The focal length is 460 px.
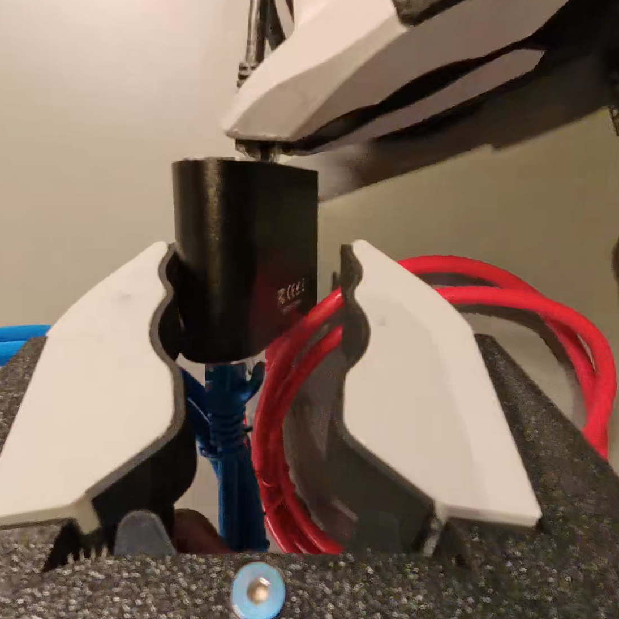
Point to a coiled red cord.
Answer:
[541,302]

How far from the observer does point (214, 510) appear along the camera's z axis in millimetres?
197

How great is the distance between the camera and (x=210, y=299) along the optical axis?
4.35 inches

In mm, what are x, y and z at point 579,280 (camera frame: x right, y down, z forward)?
(103, -12, 191)

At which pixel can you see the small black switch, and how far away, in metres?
(223,221), 0.107 metres

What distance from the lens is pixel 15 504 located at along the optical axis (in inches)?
2.34

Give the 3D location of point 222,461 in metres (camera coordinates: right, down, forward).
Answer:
(-0.024, 0.041, 0.123)

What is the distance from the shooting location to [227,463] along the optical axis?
123 mm

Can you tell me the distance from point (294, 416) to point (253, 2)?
150mm

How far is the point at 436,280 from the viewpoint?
18.8 centimetres

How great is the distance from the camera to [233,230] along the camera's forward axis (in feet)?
0.355

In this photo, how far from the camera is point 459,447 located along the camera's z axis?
0.074 metres

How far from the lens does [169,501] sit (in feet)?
0.245
